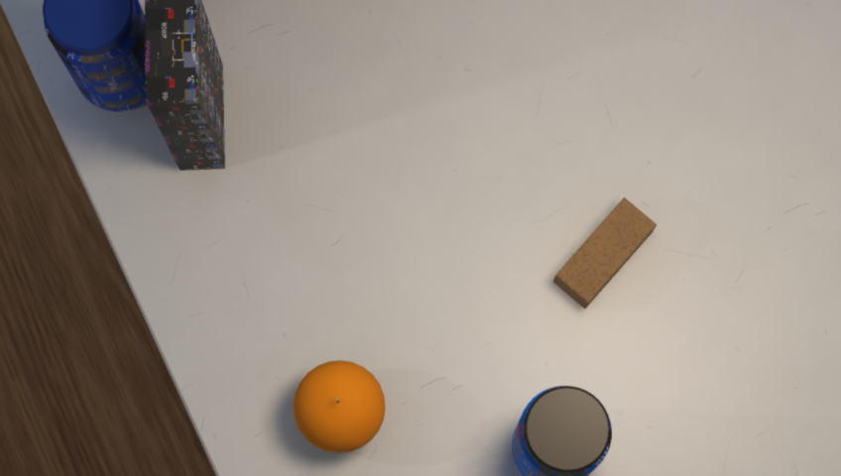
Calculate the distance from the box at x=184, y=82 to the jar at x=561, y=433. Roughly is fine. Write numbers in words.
One foot.
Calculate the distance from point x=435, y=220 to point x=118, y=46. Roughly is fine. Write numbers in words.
One foot.
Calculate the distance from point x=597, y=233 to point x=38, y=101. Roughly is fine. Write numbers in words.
Three feet.
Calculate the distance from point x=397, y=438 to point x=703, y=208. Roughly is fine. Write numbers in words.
One foot.
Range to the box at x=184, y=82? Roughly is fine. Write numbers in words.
Four feet.
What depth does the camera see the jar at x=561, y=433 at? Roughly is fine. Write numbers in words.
Four feet.
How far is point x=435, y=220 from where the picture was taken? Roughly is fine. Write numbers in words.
Five feet.
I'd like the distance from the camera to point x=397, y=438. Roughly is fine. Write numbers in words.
Five feet.
